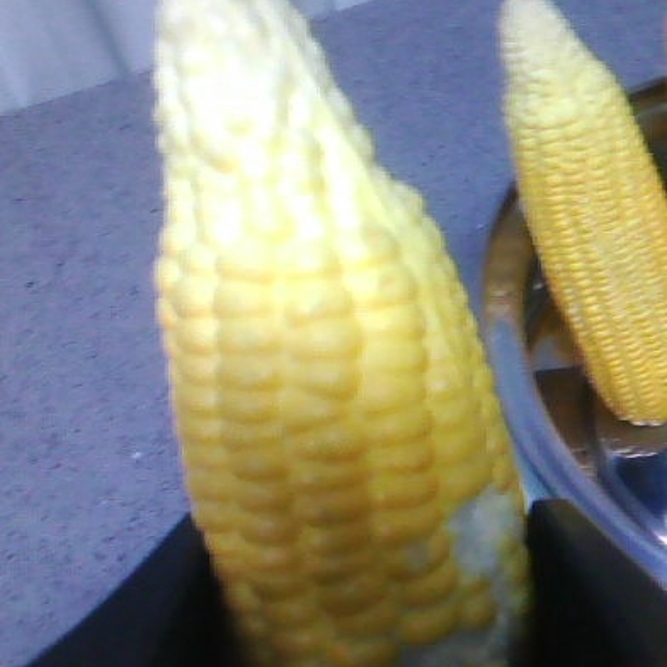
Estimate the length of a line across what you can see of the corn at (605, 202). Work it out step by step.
True size ≈ 4.7 cm
Edge pixels: (529, 228), (661, 184)
Size in the image = √((661 - 529)² + (228 - 184)²) = 139 px
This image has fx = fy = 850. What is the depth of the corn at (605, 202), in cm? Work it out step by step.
Depth = focal length × true size / size in the image = 850 × 4.7 / 139 = 28.7 cm
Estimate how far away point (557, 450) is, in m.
0.270
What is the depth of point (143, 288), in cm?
47.2
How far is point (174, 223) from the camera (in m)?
0.097
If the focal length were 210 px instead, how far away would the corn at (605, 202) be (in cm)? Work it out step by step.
Depth = focal length × true size / size in the image = 210 × 4.7 / 139 = 7.1 cm
